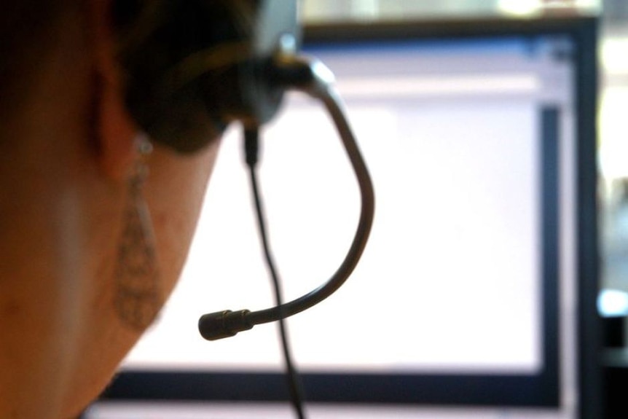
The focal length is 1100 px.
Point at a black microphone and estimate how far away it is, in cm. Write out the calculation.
Location: (325, 92)
Opposite edges: (279, 319), (329, 70)
Apparent span = √((329 − 279)² + (319 − 70)²) = 254 px
True span ≈ 9.0 cm
Distance = focal length × true span ÷ apparent span = 1100 × 9.0 ÷ 254 = 39.0 cm
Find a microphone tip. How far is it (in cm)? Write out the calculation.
Location: (224, 323)
Opposite edges: (198, 329), (248, 319)
Apparent span = √((248 − 198)² + (329 − 319)²) = 51 px
True span ≈ 1.9 cm
Distance = focal length × true span ÷ apparent span = 1100 × 1.9 ÷ 51 = 41.0 cm
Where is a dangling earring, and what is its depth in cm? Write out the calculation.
Location: (137, 253)
Opposite edges: (137, 329), (138, 138)
Apparent span = √((138 − 137)² + (329 − 138)²) = 191 px
True span ≈ 6.8 cm
Distance = focal length × true span ÷ apparent span = 1100 × 6.8 ÷ 191 = 39.2 cm
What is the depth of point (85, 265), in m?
0.38
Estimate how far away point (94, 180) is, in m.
0.36
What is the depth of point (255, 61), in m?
0.35
